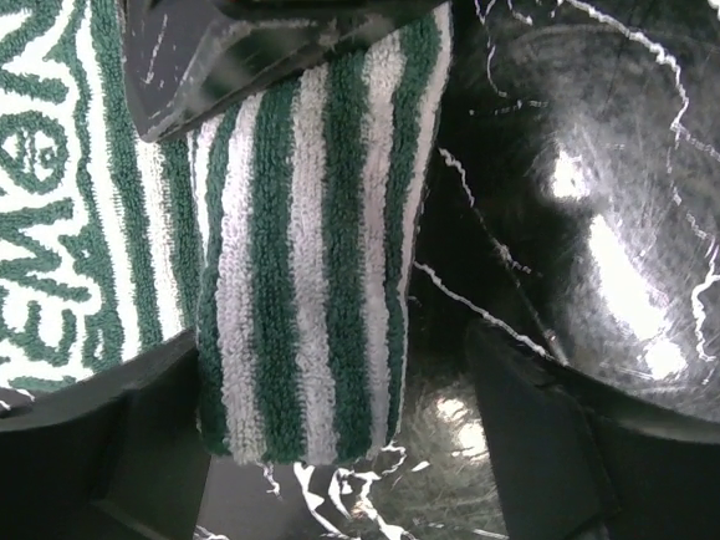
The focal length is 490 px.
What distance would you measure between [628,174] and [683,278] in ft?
0.108

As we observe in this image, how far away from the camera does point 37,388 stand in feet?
0.586

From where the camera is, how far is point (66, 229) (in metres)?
0.157

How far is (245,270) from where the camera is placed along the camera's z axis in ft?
0.359

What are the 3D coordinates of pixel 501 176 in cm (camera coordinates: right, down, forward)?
(4.1, -2.7, 14.1)

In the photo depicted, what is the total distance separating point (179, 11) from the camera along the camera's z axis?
0.090 metres

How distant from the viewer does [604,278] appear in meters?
0.140

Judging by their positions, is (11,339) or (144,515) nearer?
(144,515)

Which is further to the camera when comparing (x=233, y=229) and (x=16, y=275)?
(x=16, y=275)

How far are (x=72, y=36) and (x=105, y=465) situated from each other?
0.131m

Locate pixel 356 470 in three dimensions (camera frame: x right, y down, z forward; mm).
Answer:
(-1, 73, 175)

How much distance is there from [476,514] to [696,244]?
0.363 feet

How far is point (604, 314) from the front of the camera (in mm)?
142

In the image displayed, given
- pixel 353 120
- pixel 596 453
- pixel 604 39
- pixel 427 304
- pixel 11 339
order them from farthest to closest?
1. pixel 11 339
2. pixel 427 304
3. pixel 604 39
4. pixel 353 120
5. pixel 596 453

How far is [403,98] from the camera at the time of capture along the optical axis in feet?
0.355

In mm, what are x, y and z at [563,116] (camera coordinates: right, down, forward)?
(56, -43, 134)

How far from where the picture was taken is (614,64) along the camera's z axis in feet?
0.420

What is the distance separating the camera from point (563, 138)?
135 millimetres

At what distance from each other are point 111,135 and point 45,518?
118mm

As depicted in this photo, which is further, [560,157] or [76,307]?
[76,307]

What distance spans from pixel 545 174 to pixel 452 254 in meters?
0.035

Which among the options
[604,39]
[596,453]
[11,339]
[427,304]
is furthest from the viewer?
[11,339]
